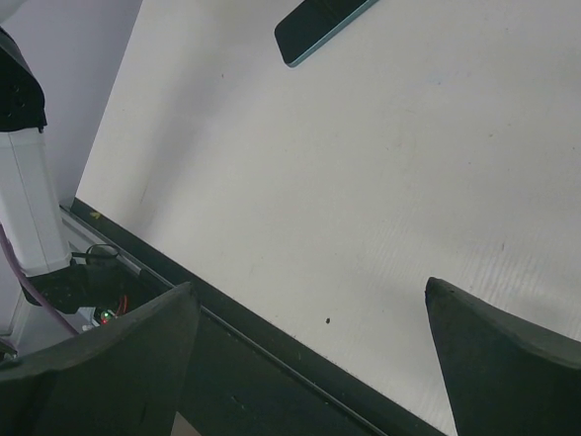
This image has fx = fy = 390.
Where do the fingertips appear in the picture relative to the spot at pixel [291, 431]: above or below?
In the picture, the fingertips are above the spot at pixel [291, 431].
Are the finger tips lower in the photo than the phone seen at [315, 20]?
Yep.
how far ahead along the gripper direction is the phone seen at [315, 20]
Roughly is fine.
Something like 0.42 m.
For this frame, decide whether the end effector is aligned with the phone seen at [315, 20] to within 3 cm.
nope
